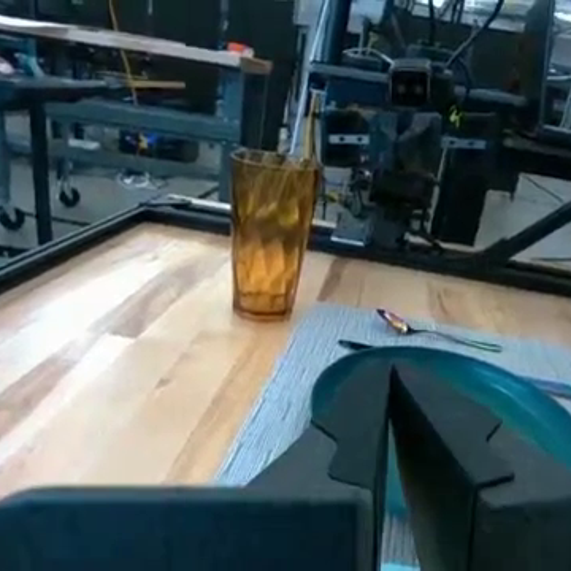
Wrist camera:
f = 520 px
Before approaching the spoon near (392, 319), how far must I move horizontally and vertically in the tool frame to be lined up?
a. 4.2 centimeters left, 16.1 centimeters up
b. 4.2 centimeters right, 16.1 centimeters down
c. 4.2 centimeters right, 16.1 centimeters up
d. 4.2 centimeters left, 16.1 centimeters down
b
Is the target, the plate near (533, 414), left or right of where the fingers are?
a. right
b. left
a
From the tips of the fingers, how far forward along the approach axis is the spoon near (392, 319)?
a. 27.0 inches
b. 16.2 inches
b
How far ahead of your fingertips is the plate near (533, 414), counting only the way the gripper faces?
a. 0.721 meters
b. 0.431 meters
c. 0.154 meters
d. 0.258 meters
d
